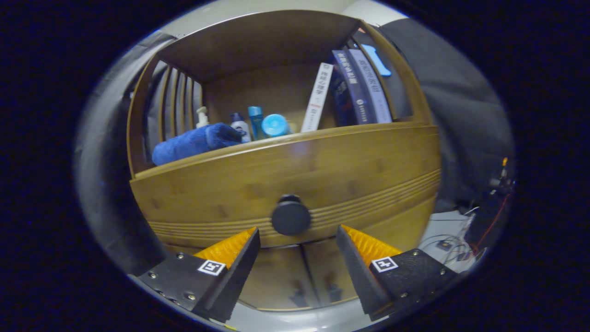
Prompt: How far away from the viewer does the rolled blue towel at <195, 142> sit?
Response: About 20.2 centimeters

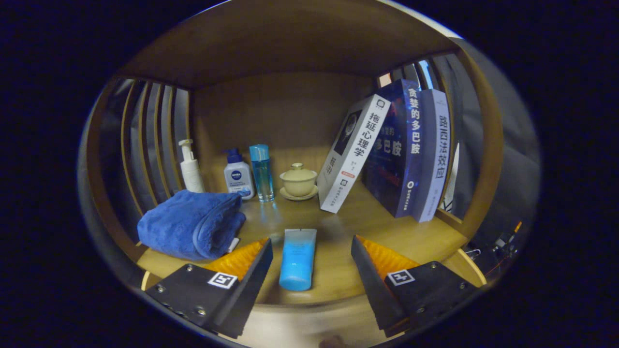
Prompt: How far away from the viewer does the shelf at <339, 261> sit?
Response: About 16.7 centimeters

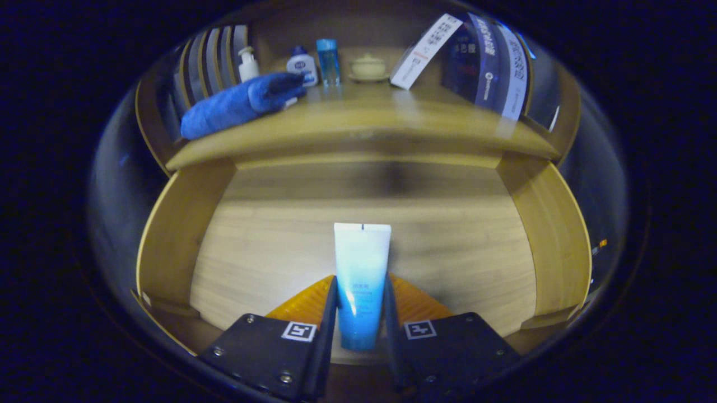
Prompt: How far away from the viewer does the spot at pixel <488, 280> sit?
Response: About 15.6 centimeters

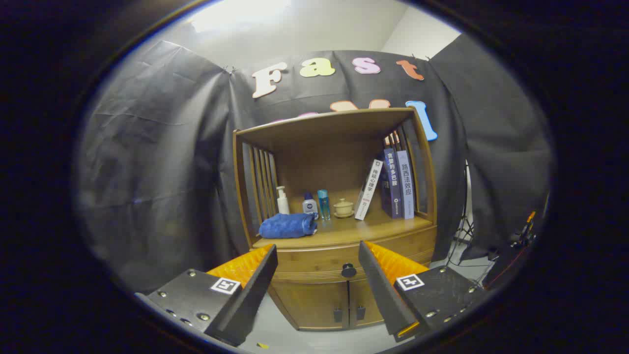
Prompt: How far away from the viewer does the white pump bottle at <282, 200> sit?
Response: About 65.3 centimeters

